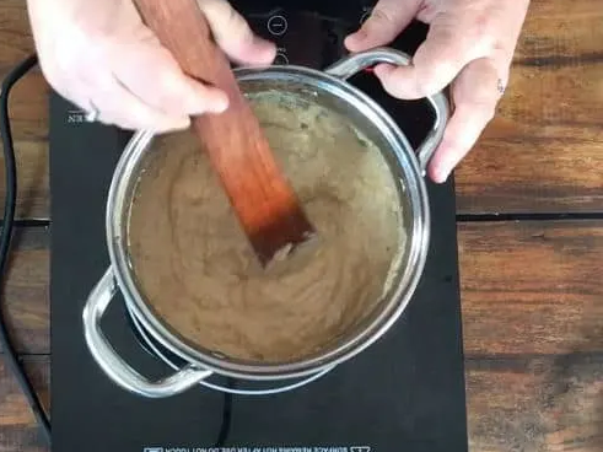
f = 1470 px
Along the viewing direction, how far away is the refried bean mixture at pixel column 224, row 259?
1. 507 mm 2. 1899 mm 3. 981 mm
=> 3
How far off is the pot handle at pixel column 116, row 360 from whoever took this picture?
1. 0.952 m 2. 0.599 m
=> 1
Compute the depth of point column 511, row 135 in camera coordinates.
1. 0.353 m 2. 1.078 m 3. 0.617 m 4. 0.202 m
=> 2
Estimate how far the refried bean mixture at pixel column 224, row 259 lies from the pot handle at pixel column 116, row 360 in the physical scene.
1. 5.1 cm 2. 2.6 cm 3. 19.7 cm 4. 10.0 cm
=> 4
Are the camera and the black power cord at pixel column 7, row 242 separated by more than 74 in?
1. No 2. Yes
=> 1
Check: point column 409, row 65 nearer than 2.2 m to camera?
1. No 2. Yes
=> 2
